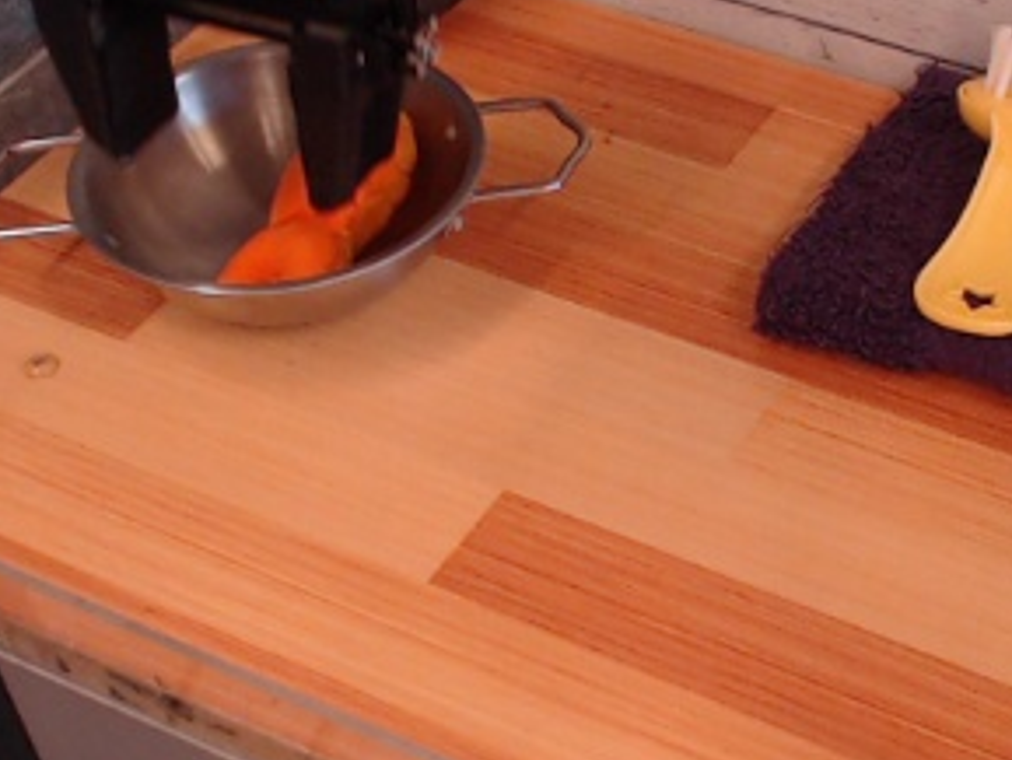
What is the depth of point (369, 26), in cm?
45.7
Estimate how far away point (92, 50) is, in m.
0.476
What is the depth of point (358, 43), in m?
0.454
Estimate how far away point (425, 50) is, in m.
0.463
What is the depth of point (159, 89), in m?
0.508
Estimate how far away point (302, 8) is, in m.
0.461
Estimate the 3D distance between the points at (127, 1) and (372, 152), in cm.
6.3
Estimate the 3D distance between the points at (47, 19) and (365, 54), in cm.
7.5
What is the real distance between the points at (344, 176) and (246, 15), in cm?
4.1
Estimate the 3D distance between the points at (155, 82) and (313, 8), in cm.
6.5
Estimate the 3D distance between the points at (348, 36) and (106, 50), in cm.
6.9
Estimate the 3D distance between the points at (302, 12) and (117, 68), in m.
0.056
